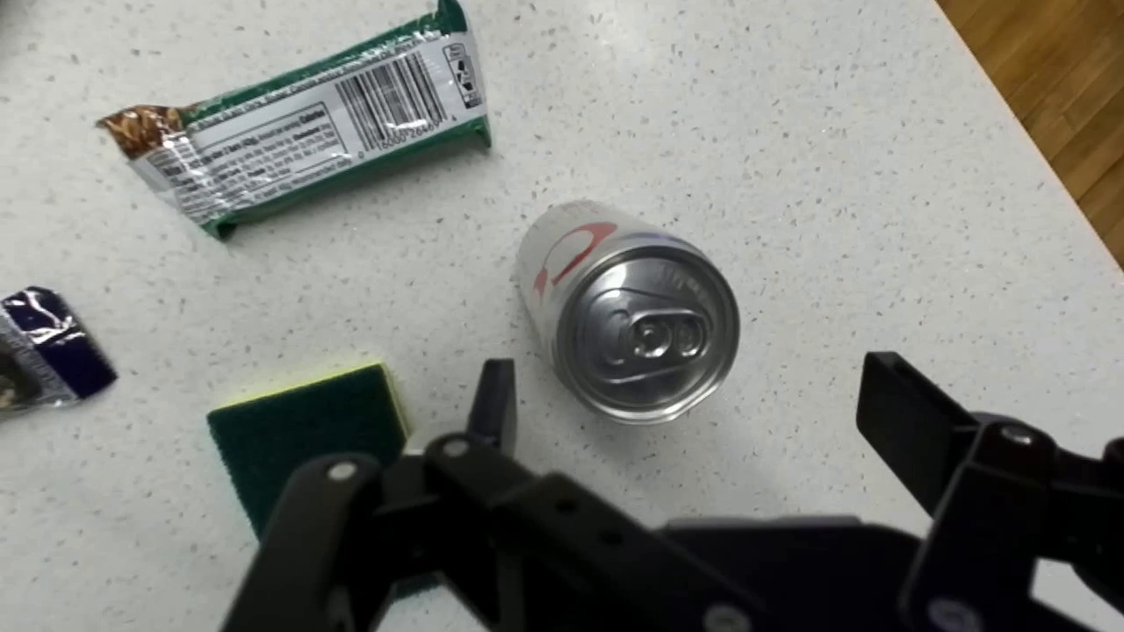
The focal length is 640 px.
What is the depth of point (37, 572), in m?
0.275
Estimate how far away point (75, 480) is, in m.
0.267
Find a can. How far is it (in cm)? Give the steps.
Location: (626, 295)
Edges: (557, 373), (688, 242)
Size in pixels = √((688 - 557)² + (373 - 242)²) = 185 px
True size ≈ 5.1 cm
Depth = focal length × true size / size in pixels = 640 × 5.1 / 185 = 17.6 cm
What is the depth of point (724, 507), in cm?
33.2
